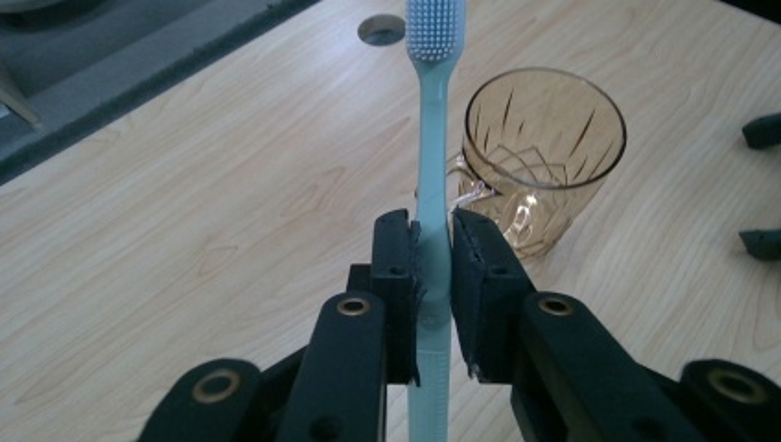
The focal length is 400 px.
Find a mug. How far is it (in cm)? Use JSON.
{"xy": [540, 157], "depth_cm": 26.3}
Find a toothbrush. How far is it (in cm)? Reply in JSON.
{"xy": [433, 229], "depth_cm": 9.8}
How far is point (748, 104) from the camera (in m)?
0.319
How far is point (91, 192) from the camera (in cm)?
32.0
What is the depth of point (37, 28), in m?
1.455
